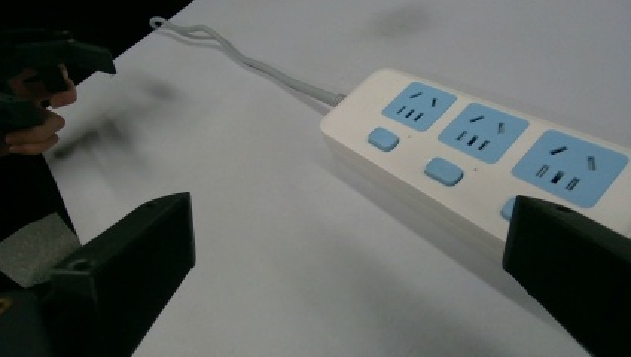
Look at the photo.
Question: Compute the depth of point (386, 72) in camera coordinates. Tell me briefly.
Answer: Maybe 22.9 cm.

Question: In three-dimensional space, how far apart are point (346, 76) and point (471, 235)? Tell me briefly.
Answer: 18.2 cm or so.

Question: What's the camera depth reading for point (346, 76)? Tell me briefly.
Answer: Depth: 28.8 cm.

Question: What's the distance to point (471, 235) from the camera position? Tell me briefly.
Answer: About 15.9 cm from the camera.

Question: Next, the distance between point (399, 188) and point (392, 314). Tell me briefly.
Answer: Close to 6.8 cm.

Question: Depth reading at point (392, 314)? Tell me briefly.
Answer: Around 16.4 cm.

